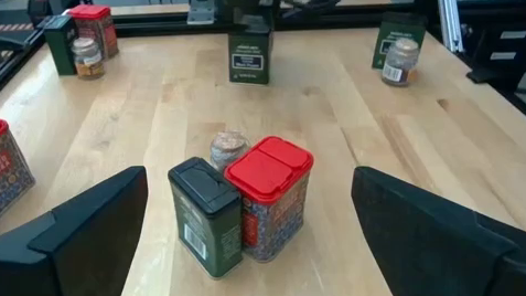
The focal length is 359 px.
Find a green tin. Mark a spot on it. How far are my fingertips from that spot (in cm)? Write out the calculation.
Where the fingertips would meet: at (249, 188), depth ≈ 11.0 cm
Green tin: at (206, 214), depth ≈ 24.4 cm
Ahead = object depth - fingertip depth = 24.4 - 11.0 = 13.4 cm
Right of the fingertips ≈ -1.7 cm
Down from the fingertips ≈ 4.2 cm
Distance = √(ahead² + right² + down²) = √(13.4² + (-1.7)² + 4.2²) = 14.1 cm
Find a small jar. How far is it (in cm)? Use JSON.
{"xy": [226, 149], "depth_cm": 33.1}
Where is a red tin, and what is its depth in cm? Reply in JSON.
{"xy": [271, 196], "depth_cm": 25.2}
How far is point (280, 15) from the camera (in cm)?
67.9
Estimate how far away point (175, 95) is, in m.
0.513
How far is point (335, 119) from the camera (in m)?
0.451
